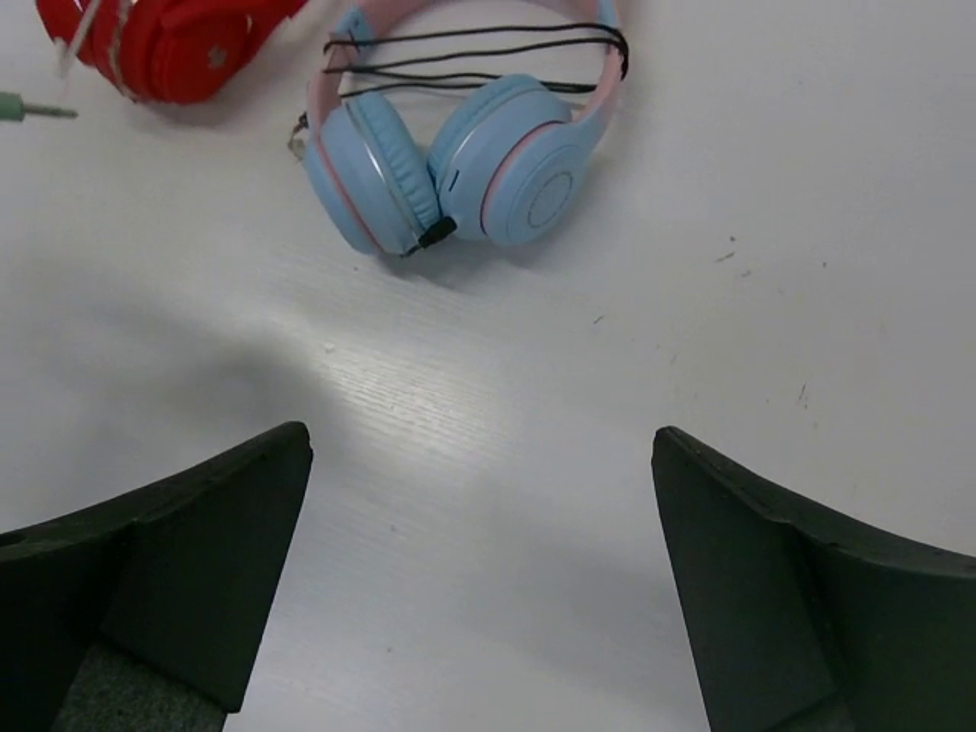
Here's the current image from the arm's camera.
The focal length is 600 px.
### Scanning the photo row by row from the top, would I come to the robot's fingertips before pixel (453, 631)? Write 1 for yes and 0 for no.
1.

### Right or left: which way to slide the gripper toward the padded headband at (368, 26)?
Looks like left.

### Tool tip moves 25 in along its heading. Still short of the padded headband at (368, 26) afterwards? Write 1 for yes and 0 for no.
0

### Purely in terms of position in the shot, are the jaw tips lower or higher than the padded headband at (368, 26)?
In the shot, the jaw tips appear lower than the padded headband at (368, 26).

